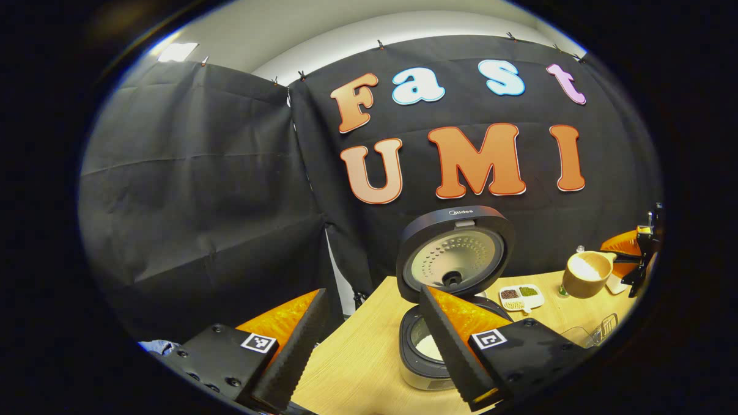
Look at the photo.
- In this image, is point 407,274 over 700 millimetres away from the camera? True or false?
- false
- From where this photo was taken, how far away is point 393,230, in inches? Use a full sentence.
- The distance between the lens and point 393,230 is 37.2 inches.
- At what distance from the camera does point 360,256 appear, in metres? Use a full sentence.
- From where the picture was taken, point 360,256 is about 1.174 metres away.
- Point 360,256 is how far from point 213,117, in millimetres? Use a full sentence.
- The segment joining point 213,117 and point 360,256 has a length of 1156 millimetres.
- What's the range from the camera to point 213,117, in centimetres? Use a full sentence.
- Point 213,117 is at a depth of 51.4 centimetres.
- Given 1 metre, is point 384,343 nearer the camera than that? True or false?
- true
